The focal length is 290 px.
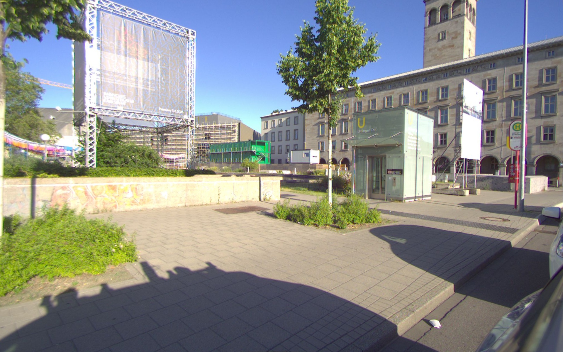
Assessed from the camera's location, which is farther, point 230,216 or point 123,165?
point 123,165

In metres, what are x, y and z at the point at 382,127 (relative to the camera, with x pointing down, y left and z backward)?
(-2.08, -5.05, -14.04)

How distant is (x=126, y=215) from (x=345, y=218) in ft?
18.1

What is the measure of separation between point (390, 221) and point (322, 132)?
227ft

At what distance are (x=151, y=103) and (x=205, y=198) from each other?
780 centimetres

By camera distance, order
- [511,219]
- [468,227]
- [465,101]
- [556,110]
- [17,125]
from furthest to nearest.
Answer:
[17,125] > [556,110] > [465,101] > [511,219] > [468,227]

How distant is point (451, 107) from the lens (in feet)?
171

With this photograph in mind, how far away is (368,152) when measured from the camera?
48.1ft

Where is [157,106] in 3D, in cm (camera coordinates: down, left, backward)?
(-331, 629, -1523)

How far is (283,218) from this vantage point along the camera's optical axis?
7871mm

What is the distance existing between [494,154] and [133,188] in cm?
5907

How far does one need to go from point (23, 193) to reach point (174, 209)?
11.3 ft

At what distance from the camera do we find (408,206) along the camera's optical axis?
11.1m

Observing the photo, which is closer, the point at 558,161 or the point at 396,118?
the point at 396,118

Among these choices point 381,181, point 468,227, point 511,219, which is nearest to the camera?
point 468,227

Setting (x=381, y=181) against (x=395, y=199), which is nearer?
(x=395, y=199)

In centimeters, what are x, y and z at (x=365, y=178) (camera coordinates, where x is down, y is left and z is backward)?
(29, -455, -1504)

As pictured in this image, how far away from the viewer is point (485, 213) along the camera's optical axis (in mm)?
9696

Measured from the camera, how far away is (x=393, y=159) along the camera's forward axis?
13764 millimetres

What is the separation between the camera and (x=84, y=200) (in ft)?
24.9

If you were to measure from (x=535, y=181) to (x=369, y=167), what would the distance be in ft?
59.2

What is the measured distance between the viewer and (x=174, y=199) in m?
9.20

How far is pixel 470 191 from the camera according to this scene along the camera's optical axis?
20074 millimetres
